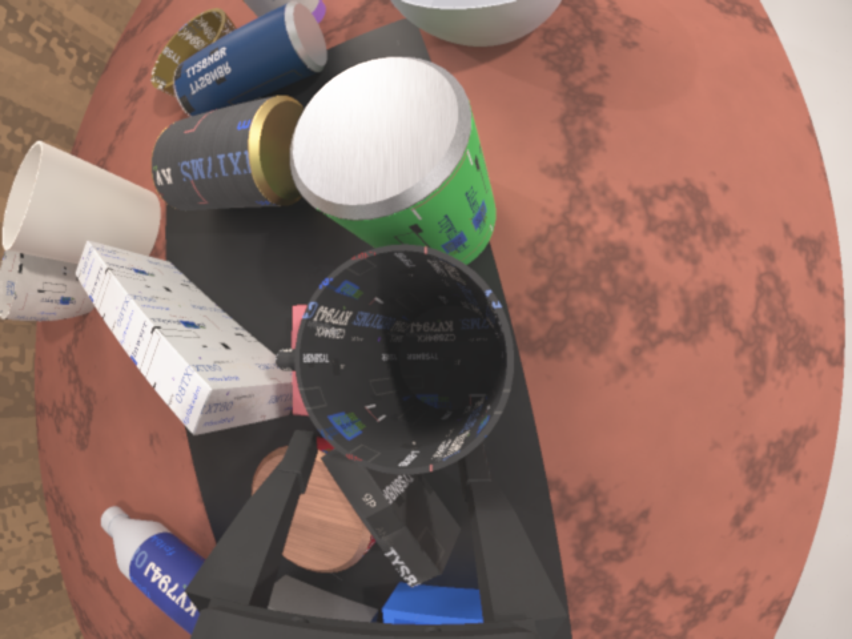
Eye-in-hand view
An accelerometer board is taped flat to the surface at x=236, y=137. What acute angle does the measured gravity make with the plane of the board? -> roughly 79°
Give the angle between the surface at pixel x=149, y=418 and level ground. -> roughly 0°
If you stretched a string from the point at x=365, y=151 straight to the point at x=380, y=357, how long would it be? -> roughly 113 millimetres
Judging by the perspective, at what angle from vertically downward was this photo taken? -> roughly 15°
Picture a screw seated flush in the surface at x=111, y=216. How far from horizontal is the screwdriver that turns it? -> roughly 1°
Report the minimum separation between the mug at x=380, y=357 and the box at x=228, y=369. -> roughly 28 millimetres
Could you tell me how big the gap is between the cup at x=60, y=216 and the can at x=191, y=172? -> roughly 67 millimetres
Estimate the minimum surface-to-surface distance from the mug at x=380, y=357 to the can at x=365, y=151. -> roughly 9 millimetres
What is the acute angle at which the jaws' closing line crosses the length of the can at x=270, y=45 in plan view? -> roughly 10°
